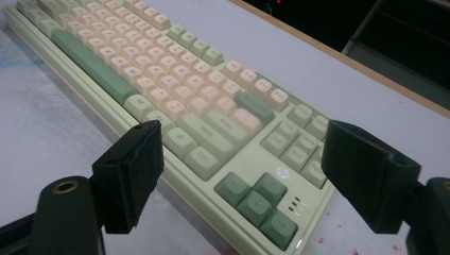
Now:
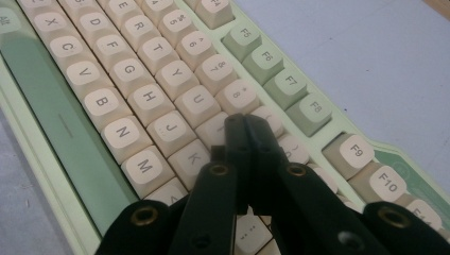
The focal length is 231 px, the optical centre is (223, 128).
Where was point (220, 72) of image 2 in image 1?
[166, 42]
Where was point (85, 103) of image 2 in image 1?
[100, 52]
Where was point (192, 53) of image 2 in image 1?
[151, 36]
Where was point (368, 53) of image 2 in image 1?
[254, 51]
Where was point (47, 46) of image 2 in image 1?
[75, 34]
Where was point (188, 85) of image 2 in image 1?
[150, 47]
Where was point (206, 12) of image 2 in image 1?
[157, 23]
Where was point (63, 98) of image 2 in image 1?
[87, 50]
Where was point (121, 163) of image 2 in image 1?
[121, 70]
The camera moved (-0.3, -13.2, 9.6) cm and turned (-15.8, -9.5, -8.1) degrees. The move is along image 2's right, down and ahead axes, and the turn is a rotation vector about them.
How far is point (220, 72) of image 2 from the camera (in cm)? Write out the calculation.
In image 1: (166, 42)
Lens distortion: small
With the camera's turn undone = (166, 42) rotated by (15.8, 9.5, 8.1) degrees = (219, -44)
Disparity in y = -44 − 72 = -116 px
Pixels from centre = -44 − 128 = -172 px
Depth = (focal length × move down − pixels from centre × move ahead) ÷ disparity = (231 × (-13.2) − (-172) × 9.6) ÷ (-116) = (-3049.2 − (-1651.2)) ÷ (-116) = -1398 ÷ (-116) = 12.1 cm
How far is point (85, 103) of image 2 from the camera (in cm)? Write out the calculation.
In image 1: (100, 52)
Lens distortion: small
With the camera's turn undone = (100, 52) rotated by (15.8, 9.5, 8.1) degrees = (149, -35)
Disparity in y = -35 − 103 = -138 px
Pixels from centre = -35 − 128 = -163 px
Depth = (focal length × move down − pixels from centre × move ahead) ÷ disparity = (231 × (-13.2) − (-163) × 9.6) ÷ (-138) = (-3049.2 − (-1564.8)) ÷ (-138) = -1484.4 ÷ (-138) = 10.8 cm
